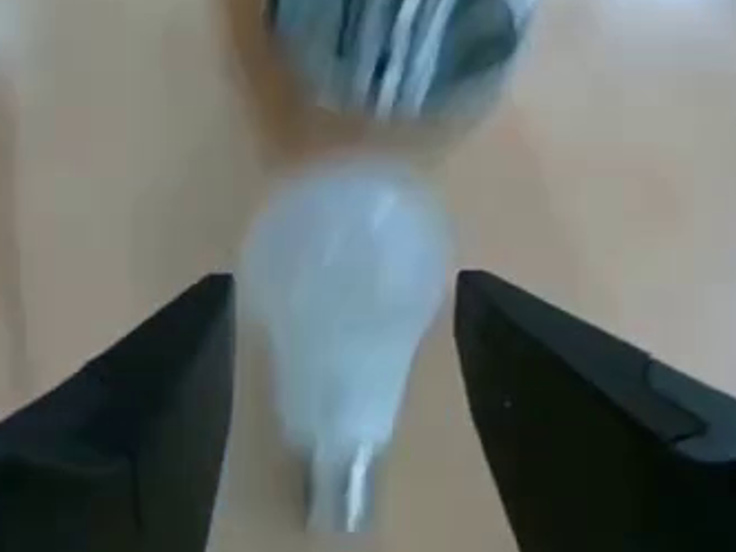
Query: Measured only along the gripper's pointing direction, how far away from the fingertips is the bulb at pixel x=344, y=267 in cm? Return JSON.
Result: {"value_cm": 10}
